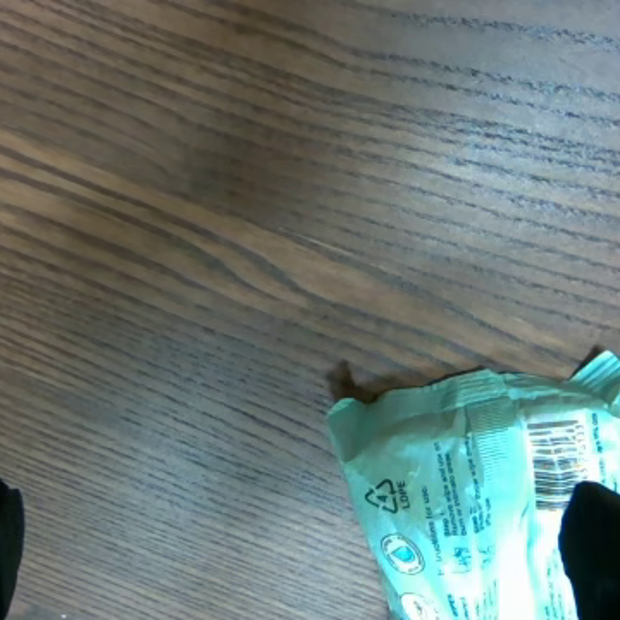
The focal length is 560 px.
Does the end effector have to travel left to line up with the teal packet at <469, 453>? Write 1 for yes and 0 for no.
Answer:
0
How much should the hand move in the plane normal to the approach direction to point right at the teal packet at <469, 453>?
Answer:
Move the gripper 2.0 in to the right and 1.0 in down.
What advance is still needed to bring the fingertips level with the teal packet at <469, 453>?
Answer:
The teal packet at <469, 453> is 1.7 in ahead.
